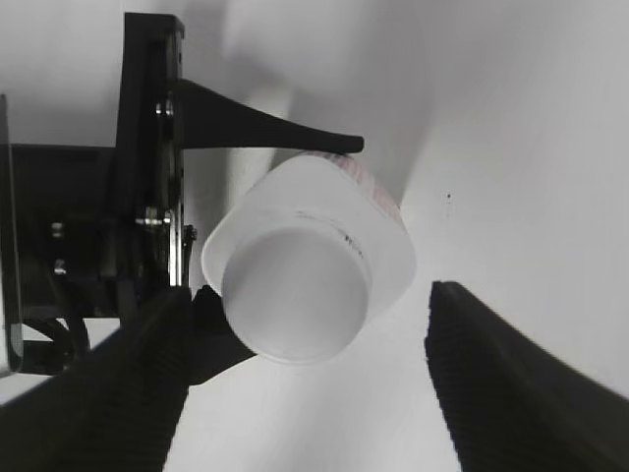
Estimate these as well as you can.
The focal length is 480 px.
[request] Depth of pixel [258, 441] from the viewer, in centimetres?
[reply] The camera is 28.2 centimetres from pixel [258, 441].
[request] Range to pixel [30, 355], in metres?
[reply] Approximately 0.209 metres.
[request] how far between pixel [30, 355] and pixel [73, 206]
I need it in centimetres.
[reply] approx 9.5 centimetres
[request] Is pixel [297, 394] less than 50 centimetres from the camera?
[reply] Yes.
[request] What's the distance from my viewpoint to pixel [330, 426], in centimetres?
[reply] The depth is 27.2 centimetres.
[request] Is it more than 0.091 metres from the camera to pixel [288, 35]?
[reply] Yes.
